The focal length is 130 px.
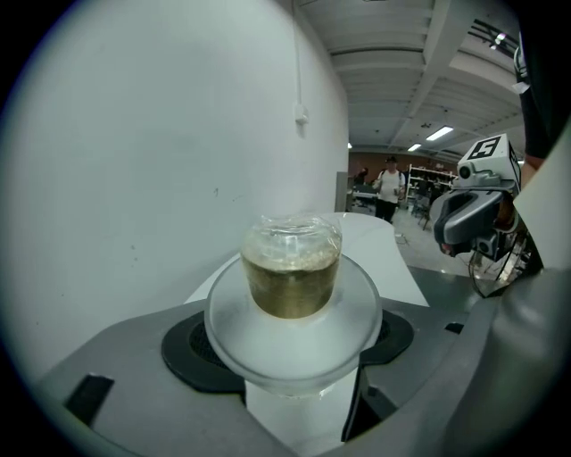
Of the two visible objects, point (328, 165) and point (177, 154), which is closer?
point (177, 154)

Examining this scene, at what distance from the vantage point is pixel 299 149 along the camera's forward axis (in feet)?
2.24

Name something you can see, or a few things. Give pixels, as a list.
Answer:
- small container [293,276]

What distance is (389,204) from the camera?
2.37 meters

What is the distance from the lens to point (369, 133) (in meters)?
3.56

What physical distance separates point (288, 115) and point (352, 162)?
217.84 inches

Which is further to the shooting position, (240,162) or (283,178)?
(283,178)

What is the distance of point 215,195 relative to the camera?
347 mm

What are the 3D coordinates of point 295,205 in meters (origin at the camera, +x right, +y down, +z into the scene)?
(0.047, -0.131, 0.756)

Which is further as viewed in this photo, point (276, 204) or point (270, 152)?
point (276, 204)

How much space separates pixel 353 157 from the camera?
4.81 metres

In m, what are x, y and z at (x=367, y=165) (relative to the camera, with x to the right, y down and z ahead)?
(3.238, -2.571, 4.726)

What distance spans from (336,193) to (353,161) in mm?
4508

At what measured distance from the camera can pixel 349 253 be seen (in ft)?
1.41

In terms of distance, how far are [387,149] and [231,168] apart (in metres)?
6.45

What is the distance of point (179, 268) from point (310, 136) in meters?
0.95

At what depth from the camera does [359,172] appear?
15.688 feet

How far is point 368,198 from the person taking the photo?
4.24 meters
